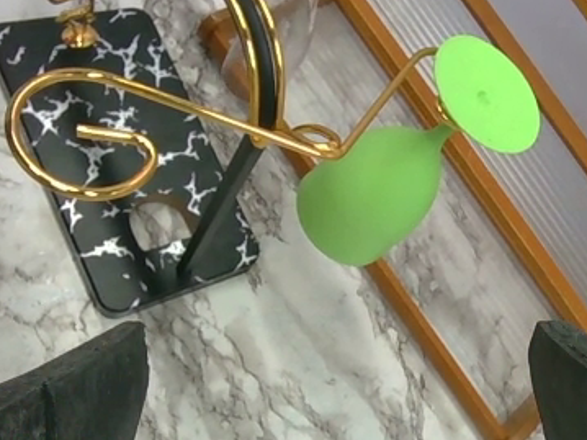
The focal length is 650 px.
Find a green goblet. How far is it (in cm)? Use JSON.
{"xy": [363, 200], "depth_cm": 41.7}
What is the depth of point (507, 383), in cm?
65.0
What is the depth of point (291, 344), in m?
0.563
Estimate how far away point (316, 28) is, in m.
0.698
